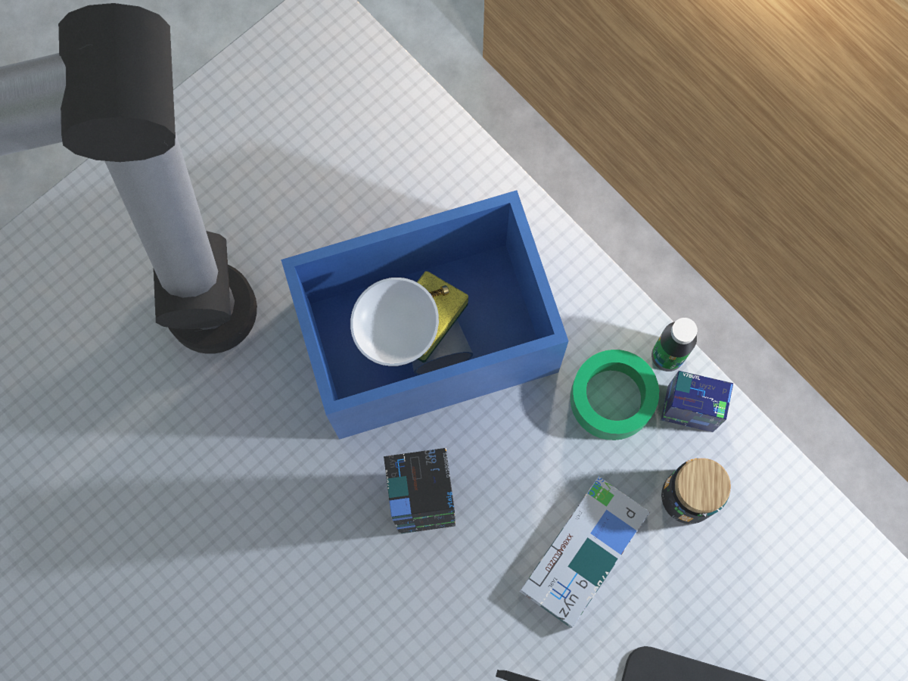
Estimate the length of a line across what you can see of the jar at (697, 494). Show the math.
Physical span: about 6.9 cm
Endpoints: (679, 466), (712, 515)
Span in the image = sqrt((712 - 679)^2 + (515 - 466)^2) = 59 px
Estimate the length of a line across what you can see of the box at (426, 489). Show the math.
Physical span: about 7.1 cm
Endpoints: (389, 495), (451, 486)
Span in the image = sqrt((451 - 389)^2 + (495 - 486)^2) = 63 px
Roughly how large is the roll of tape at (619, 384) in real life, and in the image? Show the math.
Physical span: about 11.7 cm
Endpoints: (588, 432), (639, 357)
Span in the image = sqrt((639 - 588)^2 + (432 - 357)^2) = 91 px
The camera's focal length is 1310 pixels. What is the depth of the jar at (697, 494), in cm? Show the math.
Depth = focal length * physical span / span in the image = 1310 * 6.9 / 59 = 153.2 cm
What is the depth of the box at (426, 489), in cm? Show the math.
Depth = focal length * physical span / span in the image = 1310 * 7.1 / 63 = 147.6 cm
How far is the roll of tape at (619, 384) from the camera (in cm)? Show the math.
Depth = focal length * physical span / span in the image = 1310 * 11.7 / 91 = 168.4 cm
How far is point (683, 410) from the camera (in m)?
1.618
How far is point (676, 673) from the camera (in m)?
1.616
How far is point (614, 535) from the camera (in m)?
1.638
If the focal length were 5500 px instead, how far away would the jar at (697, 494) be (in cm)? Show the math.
Depth = focal length * physical span / span in the image = 5500 * 6.9 / 59 = 643.2 cm
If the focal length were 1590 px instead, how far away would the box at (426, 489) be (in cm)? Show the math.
Depth = focal length * physical span / span in the image = 1590 * 7.1 / 63 = 179.2 cm
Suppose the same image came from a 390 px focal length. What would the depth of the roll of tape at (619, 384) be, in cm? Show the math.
Depth = focal length * physical span / span in the image = 390 * 11.7 / 91 = 50.1 cm
